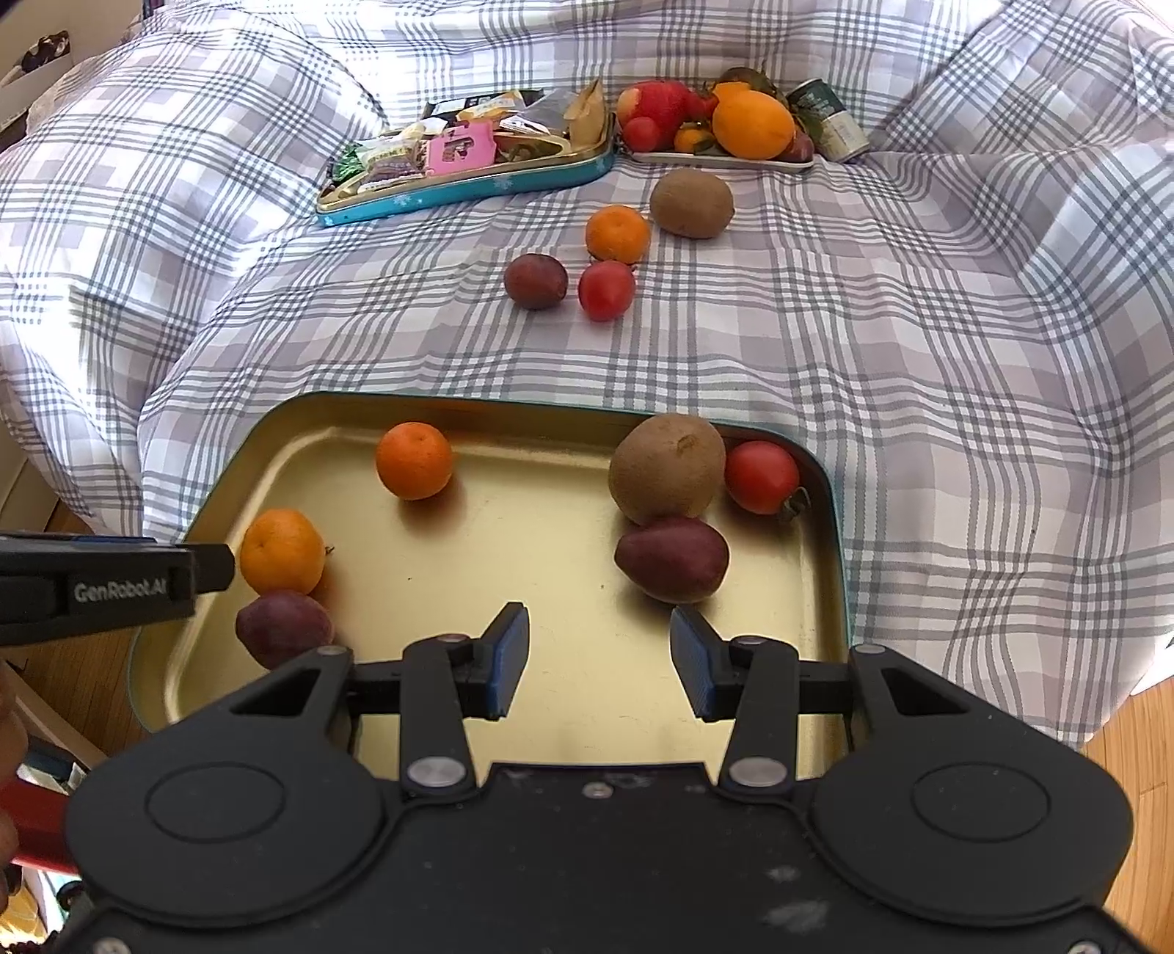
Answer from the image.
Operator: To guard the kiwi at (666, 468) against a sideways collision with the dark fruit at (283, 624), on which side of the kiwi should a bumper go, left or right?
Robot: left
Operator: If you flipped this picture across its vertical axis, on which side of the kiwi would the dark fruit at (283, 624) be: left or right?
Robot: right
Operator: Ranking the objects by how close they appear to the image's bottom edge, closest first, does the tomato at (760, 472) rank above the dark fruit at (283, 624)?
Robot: no
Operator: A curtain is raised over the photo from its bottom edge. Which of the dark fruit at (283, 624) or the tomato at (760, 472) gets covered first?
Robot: the dark fruit
